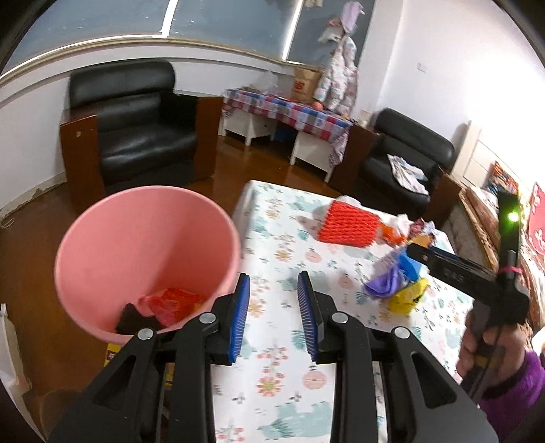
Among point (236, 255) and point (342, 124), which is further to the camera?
point (342, 124)

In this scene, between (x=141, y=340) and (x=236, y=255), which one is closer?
(x=141, y=340)

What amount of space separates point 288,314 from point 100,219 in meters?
0.278

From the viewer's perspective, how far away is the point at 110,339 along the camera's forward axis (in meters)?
0.108

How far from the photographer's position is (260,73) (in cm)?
195.5

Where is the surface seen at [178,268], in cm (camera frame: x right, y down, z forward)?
(-17.0, 7.9, 34.0)

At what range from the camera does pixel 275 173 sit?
1.621 m

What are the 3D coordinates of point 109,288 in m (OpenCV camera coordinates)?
(-0.255, 0.099, 0.239)

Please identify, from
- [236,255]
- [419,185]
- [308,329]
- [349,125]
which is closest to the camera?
[308,329]

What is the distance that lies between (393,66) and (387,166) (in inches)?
46.30

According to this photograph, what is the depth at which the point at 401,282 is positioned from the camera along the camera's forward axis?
0.844 ft

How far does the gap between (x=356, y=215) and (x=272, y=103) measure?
65.09 inches

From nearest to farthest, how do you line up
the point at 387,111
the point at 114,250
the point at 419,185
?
1. the point at 114,250
2. the point at 419,185
3. the point at 387,111

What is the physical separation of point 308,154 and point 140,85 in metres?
1.429

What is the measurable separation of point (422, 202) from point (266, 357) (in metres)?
1.423

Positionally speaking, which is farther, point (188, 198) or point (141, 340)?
point (188, 198)

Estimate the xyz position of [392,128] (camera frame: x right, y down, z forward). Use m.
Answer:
(1.068, -0.860, 1.535)

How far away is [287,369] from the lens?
0.540ft

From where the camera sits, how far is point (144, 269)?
1.027 ft

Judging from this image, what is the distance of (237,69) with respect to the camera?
168.3cm

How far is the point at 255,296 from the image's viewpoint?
0.217 metres

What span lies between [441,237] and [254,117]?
1.871 meters

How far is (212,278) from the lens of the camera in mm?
297
